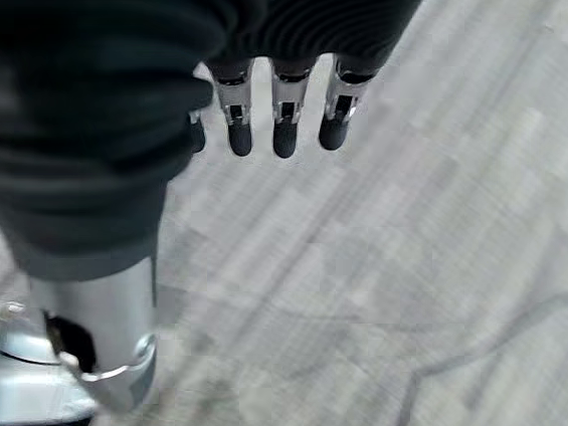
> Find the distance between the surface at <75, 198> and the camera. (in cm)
Its depth is about 5 cm.
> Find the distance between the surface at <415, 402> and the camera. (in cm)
Its depth is about 62 cm.
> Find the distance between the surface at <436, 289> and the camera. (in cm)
Its depth is about 67 cm.
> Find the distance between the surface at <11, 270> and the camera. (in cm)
Its depth is about 53 cm.
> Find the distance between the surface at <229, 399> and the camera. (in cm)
Its depth is about 56 cm.
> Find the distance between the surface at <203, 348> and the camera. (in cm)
Its depth is about 57 cm.
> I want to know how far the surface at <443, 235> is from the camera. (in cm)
Depth: 69 cm.
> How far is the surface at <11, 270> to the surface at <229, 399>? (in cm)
~46 cm
